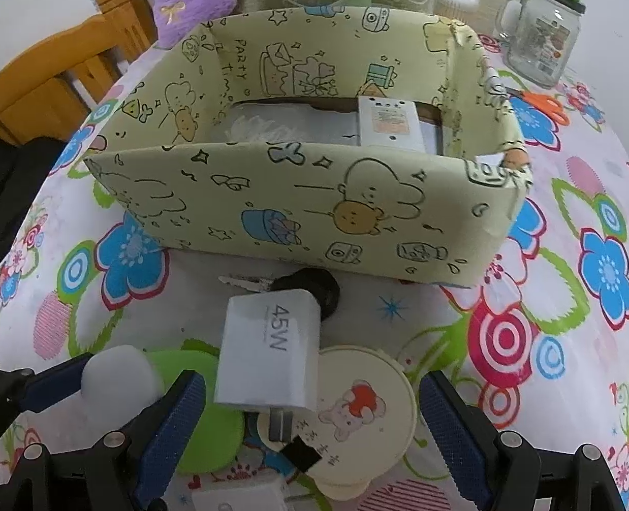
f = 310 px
Query: distance from camera to the point at <523, 162>?
Result: about 9.0 cm
Query: ok so the point at <262, 458> and the point at <95, 247>, which one is further away from the camera in this shot
Result: the point at <95, 247>
Query: Can you tell me whether the point at <313, 219> or the point at <141, 222> is closer to the camera?
Result: the point at <313, 219>
Query: I need the actual distance from the point at <313, 219> to the point at <59, 294>, not the on-screen one.
Result: about 22.6 cm
Query: Roughly how far is the point at <95, 247> from the point at <141, 222> in the actual scene?
Result: about 8.8 cm
Query: How far from the point at <262, 458> is the point at <523, 162>?
Result: about 18.1 cm
Query: distance camera the point at <559, 185>
Result: about 20.3 cm
